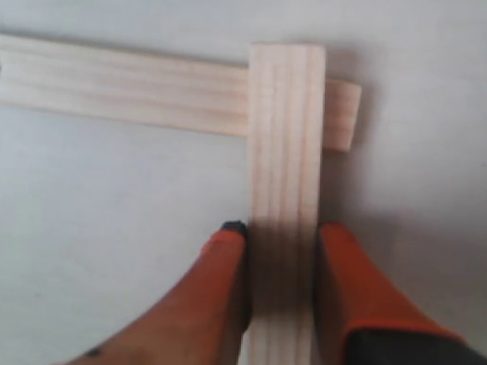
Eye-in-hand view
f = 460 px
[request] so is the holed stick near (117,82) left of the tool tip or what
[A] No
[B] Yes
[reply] B
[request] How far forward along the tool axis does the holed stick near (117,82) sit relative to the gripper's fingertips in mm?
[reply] 9 mm
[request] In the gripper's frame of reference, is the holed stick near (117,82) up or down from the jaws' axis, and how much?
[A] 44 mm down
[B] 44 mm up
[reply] B
